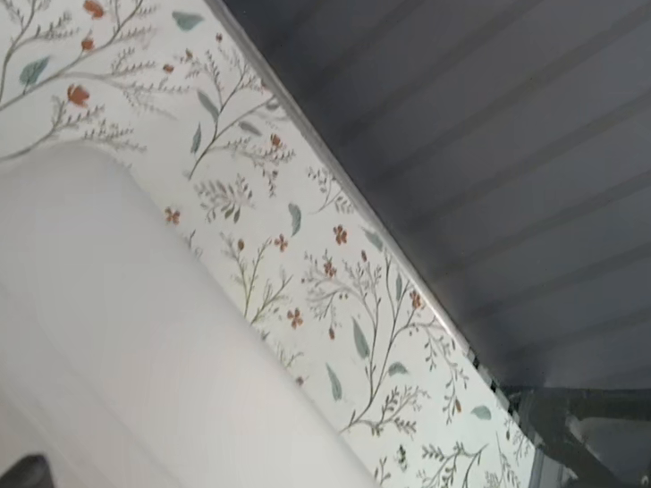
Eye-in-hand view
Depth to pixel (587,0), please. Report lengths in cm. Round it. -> 43cm, roughly.
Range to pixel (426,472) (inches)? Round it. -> Roughly 20in.
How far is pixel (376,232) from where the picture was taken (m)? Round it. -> Around 0.56m.
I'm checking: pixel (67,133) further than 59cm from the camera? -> No
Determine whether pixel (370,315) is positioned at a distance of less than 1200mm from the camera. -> Yes
